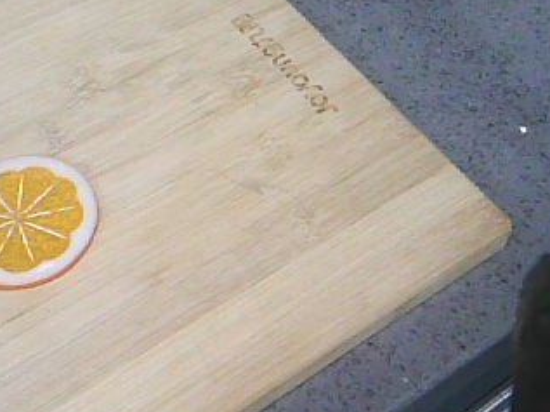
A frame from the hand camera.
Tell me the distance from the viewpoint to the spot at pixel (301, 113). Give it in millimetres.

Close to 359 millimetres.

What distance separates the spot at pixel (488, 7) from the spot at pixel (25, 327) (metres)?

About 0.264 metres apart.

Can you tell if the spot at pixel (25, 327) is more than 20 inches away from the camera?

No.

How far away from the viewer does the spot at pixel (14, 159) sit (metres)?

Its depth is about 0.339 metres.

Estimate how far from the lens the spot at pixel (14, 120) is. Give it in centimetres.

Approximately 35.3 centimetres.

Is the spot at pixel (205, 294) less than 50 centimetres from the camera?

Yes.

